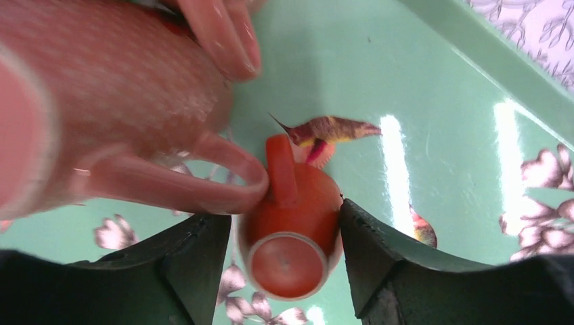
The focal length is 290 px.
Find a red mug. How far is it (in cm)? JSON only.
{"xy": [290, 243], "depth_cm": 11.8}
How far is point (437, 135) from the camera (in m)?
0.162
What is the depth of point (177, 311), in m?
0.079
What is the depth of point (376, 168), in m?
0.171
